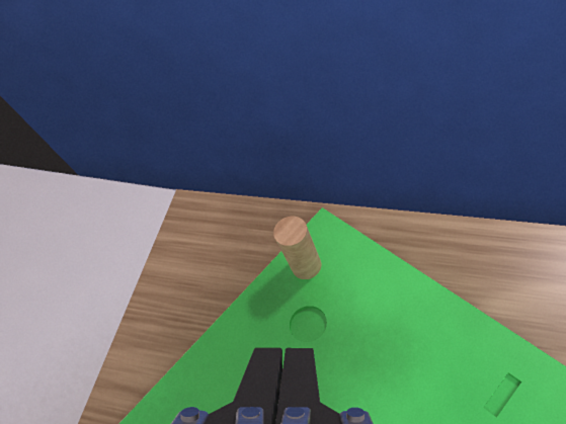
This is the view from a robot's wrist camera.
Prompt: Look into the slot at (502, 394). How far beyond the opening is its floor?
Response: Around 3 millimeters.

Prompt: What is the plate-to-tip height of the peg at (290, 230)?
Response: Around 42 millimeters.

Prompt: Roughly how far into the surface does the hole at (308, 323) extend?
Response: Around 3 millimeters.

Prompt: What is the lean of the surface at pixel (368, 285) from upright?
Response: Around 90 deg.

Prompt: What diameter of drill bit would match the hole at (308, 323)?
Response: Around 22 millimeters.

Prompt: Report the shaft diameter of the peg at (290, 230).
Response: Around 18 millimeters.

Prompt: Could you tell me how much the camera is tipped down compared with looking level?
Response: Around 54 deg.

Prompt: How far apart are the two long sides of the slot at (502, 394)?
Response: Around 7 millimeters.

